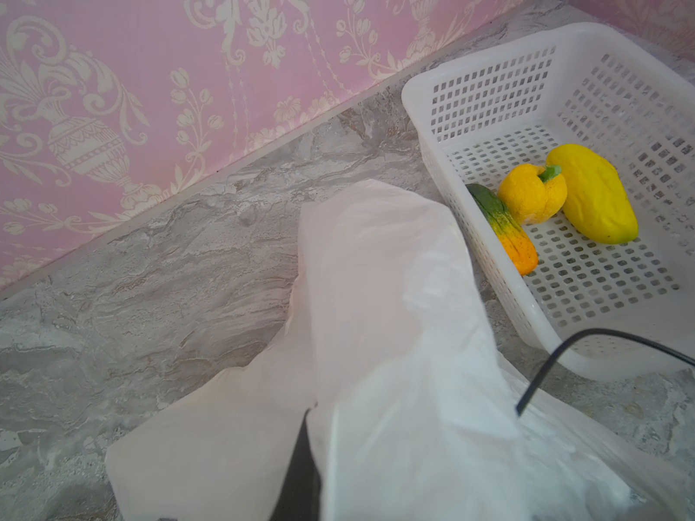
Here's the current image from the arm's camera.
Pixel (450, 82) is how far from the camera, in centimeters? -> 38.6 cm
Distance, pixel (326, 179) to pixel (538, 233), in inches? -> 11.4 in
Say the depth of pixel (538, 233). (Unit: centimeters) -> 38.6 cm
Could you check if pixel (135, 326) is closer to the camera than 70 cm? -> yes
